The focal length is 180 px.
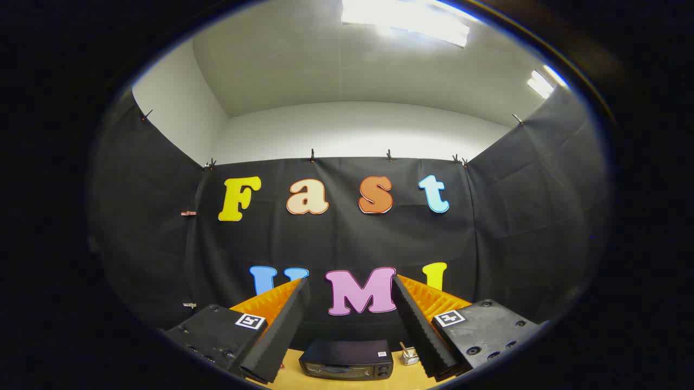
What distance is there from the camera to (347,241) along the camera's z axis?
2.609 ft

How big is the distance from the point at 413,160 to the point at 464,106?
1701 mm

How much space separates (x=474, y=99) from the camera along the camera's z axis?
4.861 feet

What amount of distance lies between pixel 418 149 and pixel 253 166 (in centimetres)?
131.9

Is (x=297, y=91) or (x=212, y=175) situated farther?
(x=297, y=91)

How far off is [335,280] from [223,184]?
875mm

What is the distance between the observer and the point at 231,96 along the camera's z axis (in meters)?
1.308

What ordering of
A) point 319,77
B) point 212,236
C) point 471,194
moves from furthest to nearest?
point 319,77 → point 471,194 → point 212,236

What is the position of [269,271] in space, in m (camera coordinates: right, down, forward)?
(-0.400, 0.411, 0.701)

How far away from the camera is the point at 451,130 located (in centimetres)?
159.7

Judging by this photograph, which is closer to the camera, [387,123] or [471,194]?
[471,194]

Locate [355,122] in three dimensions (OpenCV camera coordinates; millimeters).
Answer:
(32, -828, 1543)

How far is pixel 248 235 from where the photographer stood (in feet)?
2.477

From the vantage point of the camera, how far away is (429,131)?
155.0 centimetres

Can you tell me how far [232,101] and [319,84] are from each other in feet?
3.612

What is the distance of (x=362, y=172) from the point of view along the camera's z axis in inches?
37.56

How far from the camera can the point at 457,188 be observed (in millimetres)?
960
